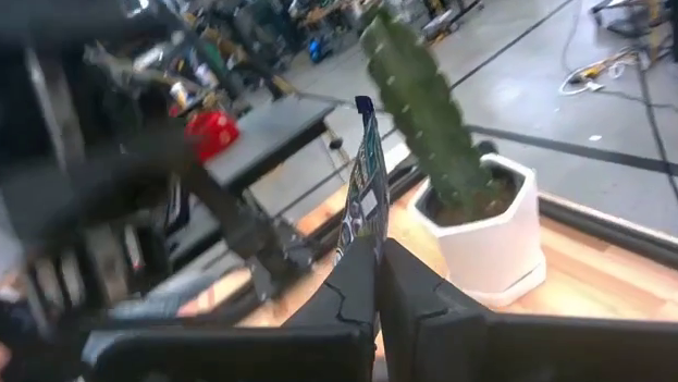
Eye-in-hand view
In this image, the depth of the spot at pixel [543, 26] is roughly 317.3 cm.
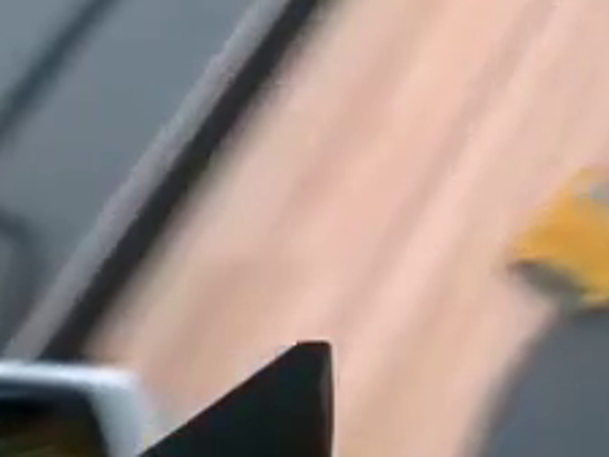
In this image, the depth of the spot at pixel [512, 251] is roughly 46.4 cm.
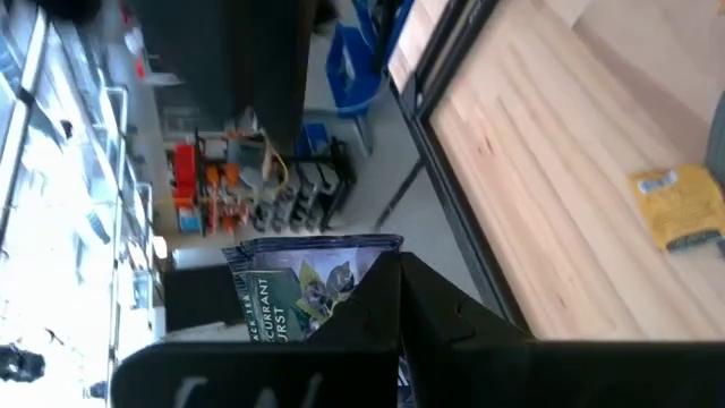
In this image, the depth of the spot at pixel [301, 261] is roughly 11.9 cm.
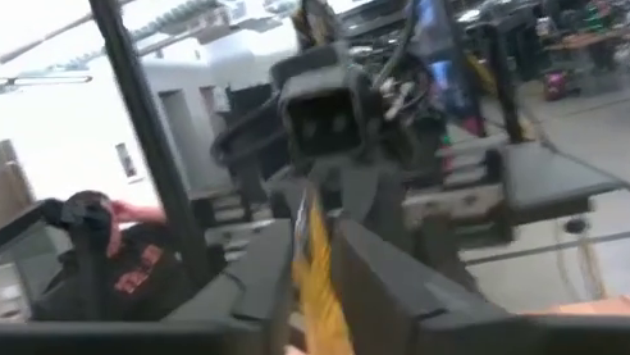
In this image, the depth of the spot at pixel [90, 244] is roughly 77.1 cm.
